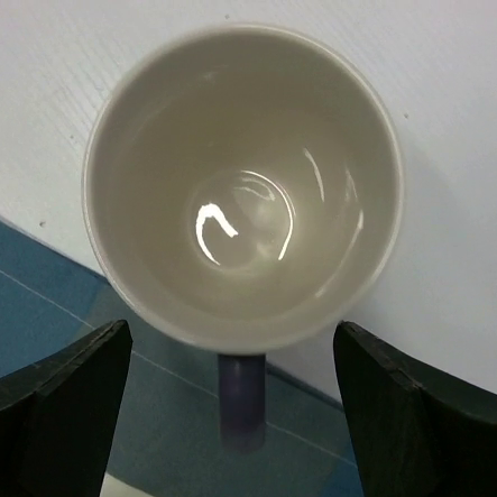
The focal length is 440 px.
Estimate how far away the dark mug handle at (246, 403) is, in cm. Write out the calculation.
True size ≈ 1.3 cm
Endpoints: (220, 403), (265, 403)
Size in pixels = 265 - 220 = 45 px
Distance from the camera = focal length × true size / size in pixels = 440 × 1.3 / 45 = 12.7 cm
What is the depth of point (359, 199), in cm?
11.4
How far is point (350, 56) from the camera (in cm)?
20.9
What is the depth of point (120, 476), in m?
0.206
